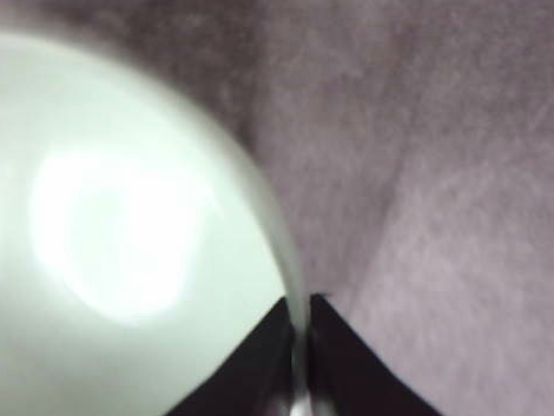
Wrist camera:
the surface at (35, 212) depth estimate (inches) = 6
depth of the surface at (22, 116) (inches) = 6
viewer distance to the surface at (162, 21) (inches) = 6
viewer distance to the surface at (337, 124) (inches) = 6
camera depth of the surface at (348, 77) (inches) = 6
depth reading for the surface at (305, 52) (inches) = 6
